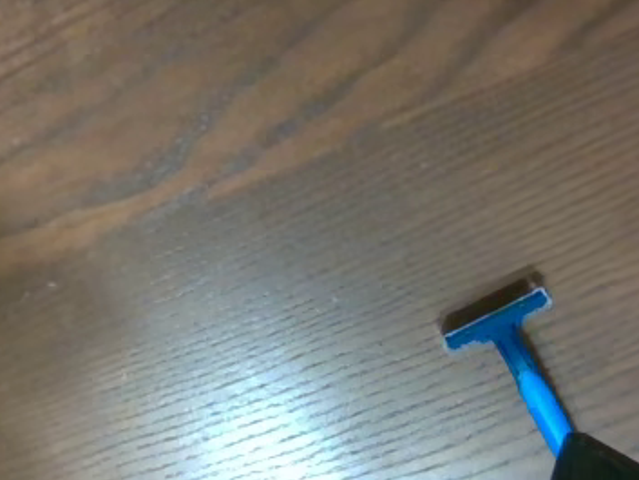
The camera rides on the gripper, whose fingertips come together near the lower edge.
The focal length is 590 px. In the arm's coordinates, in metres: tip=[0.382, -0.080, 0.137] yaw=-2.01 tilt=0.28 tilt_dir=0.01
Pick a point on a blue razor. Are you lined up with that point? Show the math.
Blue razor: pixel (489, 321)
Where the gripper would land: (306, 283)
Gap right in the picture: about 0.071 m
Gap up in the picture: about -0.012 m
Picture right, in the arm's axes = (cos(yaw), sin(yaw)) = (cos(-2.01), sin(-2.01)) = (-0.425, -0.905)
Picture up, in the arm's axes = (-sin(yaw), cos(yaw)) = (0.905, -0.425)
Move = gap right * picture right + gap up * picture up = 0.071 * (-0.425, -0.905) + (-0.012) * (0.905, -0.425) = (-0.041, -0.059) m
Goal = tip + move = (0.382, -0.080) + (-0.041, -0.059) = (0.341, -0.139) m
Distance to move = sqrt((-0.041)^2 + (-0.059)^2) = 0.072 m
Lined up (within 0.02 m)? 0.072 >= 0.02, so no
